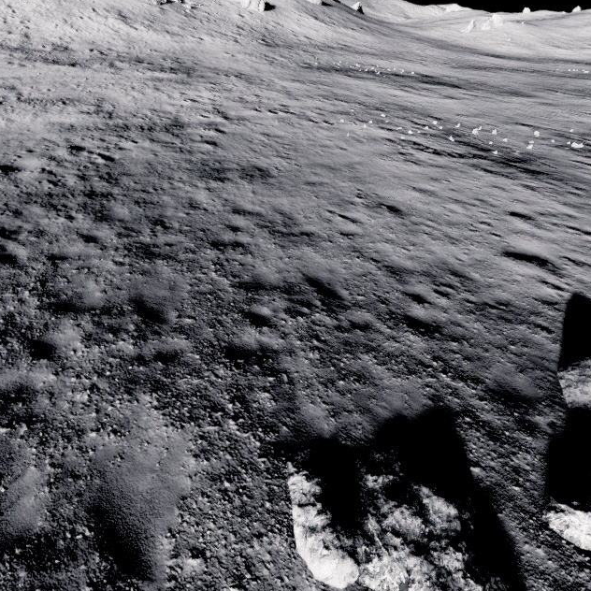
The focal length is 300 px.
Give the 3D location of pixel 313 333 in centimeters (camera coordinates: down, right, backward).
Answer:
(83, 40, -652)

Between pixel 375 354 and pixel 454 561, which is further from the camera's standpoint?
pixel 375 354

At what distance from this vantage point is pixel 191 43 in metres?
37.7

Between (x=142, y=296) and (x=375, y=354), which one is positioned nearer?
(x=375, y=354)

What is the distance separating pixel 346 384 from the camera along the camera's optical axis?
5.57 metres

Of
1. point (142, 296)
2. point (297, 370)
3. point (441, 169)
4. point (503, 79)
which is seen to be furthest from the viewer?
point (503, 79)

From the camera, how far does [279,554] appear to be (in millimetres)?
3646

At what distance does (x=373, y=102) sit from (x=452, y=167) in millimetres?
13090

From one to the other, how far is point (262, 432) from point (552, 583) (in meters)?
4.04

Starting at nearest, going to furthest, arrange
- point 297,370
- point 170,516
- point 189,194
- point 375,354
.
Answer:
point 170,516, point 297,370, point 375,354, point 189,194

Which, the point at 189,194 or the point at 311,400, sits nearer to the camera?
the point at 311,400

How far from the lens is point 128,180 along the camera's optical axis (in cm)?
1188

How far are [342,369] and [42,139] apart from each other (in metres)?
18.7

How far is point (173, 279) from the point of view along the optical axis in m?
7.52

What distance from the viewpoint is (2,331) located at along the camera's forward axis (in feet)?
19.4

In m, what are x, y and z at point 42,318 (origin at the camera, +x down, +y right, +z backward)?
(0.48, -5.29, -6.24)

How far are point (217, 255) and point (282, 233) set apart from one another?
7.65 feet

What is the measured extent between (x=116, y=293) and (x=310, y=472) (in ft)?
18.9

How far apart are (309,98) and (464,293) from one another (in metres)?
22.0

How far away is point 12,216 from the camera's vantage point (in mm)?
9269

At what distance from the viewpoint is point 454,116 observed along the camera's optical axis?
2249cm

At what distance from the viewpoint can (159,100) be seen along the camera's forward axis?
2077cm

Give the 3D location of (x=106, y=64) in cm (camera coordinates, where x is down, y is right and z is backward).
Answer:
(-2105, -1731, -2736)
